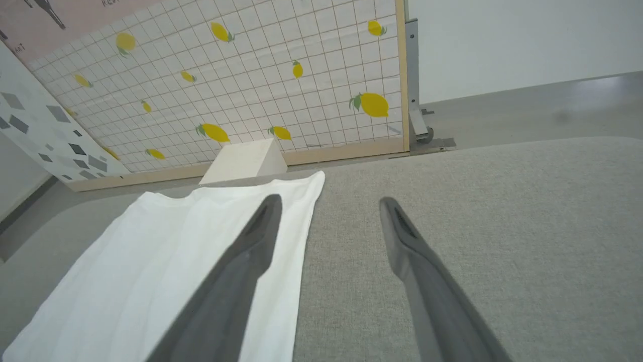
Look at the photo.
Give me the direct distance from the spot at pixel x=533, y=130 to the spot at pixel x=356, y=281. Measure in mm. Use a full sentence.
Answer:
The distance of the spot at pixel x=533, y=130 from the spot at pixel x=356, y=281 is about 896mm.
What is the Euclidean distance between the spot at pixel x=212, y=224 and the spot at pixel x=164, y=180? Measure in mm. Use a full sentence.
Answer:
The Euclidean distance from the spot at pixel x=212, y=224 to the spot at pixel x=164, y=180 measures 1068mm.
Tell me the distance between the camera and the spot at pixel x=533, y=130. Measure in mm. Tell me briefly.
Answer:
The scene depth at the spot at pixel x=533, y=130 is 782mm.
